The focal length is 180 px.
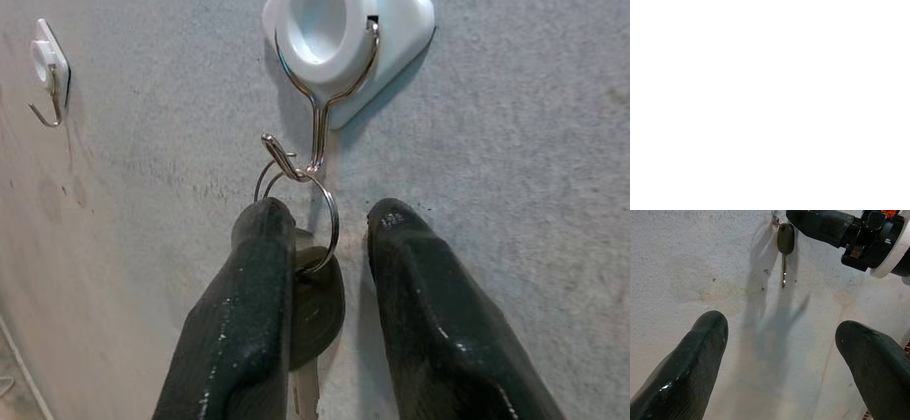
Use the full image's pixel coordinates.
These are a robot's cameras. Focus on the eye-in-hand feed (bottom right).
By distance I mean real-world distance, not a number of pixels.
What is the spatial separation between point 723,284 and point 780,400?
315mm

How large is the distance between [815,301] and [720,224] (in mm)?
196

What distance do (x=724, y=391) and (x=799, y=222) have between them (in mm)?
298

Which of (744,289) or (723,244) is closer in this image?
(723,244)

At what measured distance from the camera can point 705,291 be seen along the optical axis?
0.740 feet

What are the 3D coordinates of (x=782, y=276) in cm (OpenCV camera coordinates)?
(1.5, -5.7, 26.2)

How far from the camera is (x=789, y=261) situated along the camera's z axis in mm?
256

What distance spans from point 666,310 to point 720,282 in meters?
0.073

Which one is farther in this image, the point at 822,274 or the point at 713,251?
the point at 822,274

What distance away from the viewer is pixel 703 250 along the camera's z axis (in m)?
0.202

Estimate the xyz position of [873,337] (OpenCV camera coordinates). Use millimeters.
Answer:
(43, 10, 74)

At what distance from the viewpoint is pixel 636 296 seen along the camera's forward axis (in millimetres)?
196

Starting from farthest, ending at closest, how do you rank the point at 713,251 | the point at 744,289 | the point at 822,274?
the point at 822,274 > the point at 744,289 > the point at 713,251

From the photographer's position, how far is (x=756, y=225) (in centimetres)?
21.5

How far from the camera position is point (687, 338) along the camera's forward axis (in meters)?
0.071

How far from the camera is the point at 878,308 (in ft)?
1.344

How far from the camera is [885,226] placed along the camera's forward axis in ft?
0.493
